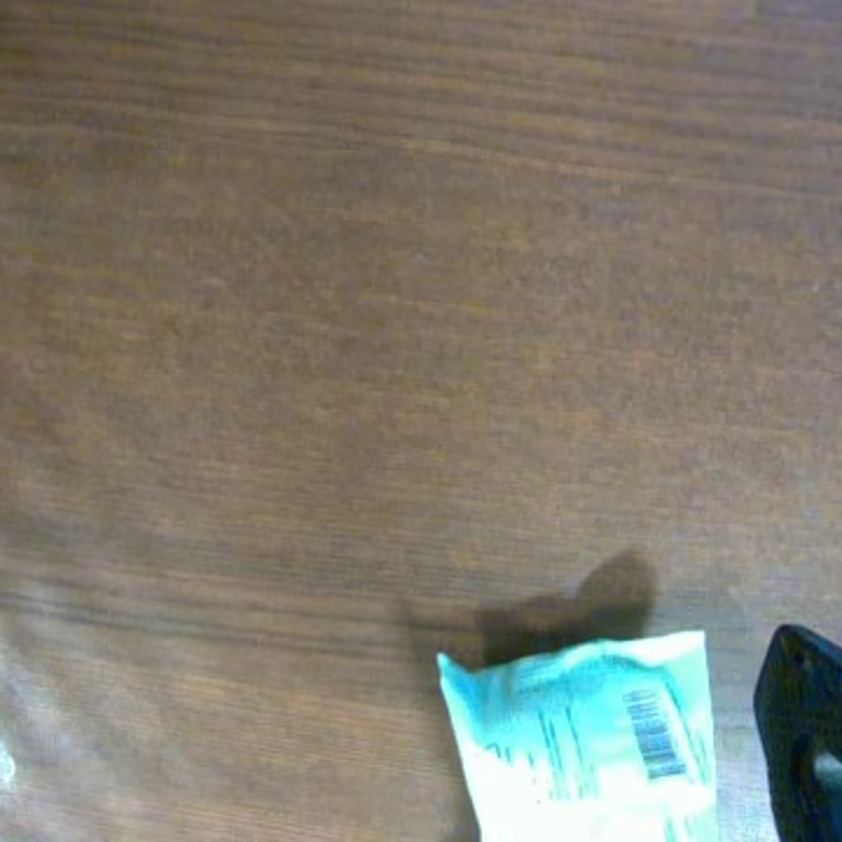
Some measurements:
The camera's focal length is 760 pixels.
Query: Which direction, right or left, would you tug the barcode to get it nearer the middle of the image?
(A) right (B) left
Result: (B)
Query: If you stood in front of the camera, facing it, which way, right or left, would you turn your head to look straight at the barcode?
(A) right (B) left
Result: (B)
